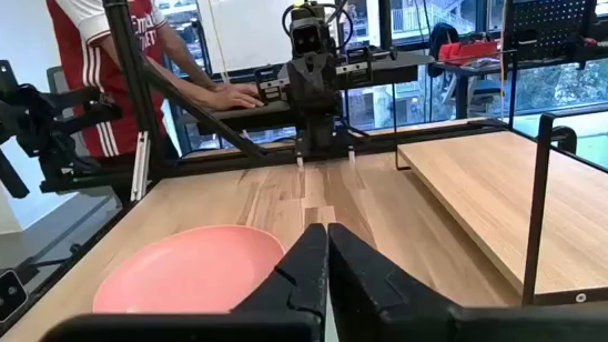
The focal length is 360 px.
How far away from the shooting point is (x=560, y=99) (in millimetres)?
3161

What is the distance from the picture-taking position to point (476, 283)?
13.88 inches

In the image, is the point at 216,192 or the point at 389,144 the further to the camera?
the point at 389,144

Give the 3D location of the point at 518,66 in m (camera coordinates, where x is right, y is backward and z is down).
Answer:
(1.239, -2.112, -0.606)

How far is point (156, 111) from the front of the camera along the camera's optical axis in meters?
0.750

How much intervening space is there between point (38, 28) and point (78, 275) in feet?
9.853

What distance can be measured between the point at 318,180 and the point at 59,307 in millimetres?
426

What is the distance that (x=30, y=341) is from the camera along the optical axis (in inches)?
13.57

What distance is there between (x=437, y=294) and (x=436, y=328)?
0.084ft

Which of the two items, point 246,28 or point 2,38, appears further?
point 246,28

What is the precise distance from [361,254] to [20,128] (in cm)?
85.2

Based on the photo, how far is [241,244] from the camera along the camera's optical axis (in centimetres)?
47.1

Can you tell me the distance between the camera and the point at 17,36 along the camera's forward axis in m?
2.501

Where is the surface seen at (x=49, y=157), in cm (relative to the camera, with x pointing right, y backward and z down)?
(-56.4, -77.2, -3.1)

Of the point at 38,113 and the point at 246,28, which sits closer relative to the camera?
the point at 38,113

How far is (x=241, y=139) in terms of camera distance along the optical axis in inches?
29.99

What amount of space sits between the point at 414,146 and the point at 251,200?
1.012 ft

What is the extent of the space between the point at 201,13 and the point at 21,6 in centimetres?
131.8

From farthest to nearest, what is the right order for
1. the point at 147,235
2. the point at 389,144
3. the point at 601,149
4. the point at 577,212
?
the point at 601,149
the point at 389,144
the point at 147,235
the point at 577,212

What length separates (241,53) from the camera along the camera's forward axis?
10.666ft

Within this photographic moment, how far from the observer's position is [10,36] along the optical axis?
2460 mm

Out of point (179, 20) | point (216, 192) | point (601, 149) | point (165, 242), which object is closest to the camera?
point (165, 242)

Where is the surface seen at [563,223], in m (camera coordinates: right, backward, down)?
(0.259, -0.364, 0.053)
